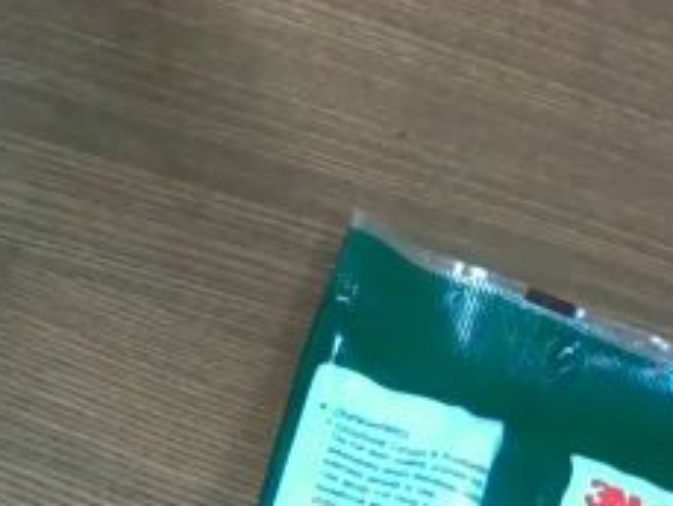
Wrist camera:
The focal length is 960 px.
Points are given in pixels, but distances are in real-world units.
Between the spot at pixel [583, 289] and the spot at pixel [424, 283], the distance is 49 mm.
From the viewpoint of this photo, the spot at pixel [583, 289] is 291 mm away.
Looking through the camera, the spot at pixel [218, 239] is about 266 mm away.
The spot at pixel [456, 451] is at a depth of 247 mm.
From the lens, the spot at pixel [327, 122] is about 286 mm away.
The spot at pixel [424, 283] lies at roughly 276 mm from the camera.
The estimated distance from the spot at pixel [83, 372] to the spot at pixel [227, 251] is 52 mm.
The spot at pixel [227, 251] appears at a camera distance of 265 mm.
